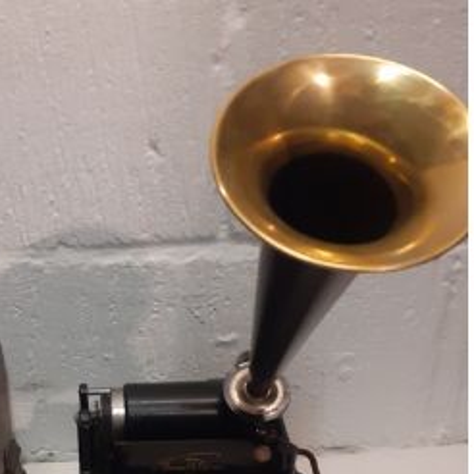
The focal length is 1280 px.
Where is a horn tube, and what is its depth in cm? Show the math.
Location: (334, 193)
Edge pixels: (237, 409), (392, 62)
Span in pixels = sqrt((392 - 237)^2 + (409 - 62)^2) = 380 px
Real span ≈ 23.4 cm
Depth = focal length * real span / span in pixels = 1280 * 23.4 / 380 = 78.8 cm
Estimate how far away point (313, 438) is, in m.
1.09
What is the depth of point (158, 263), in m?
0.99
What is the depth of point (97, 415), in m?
0.91
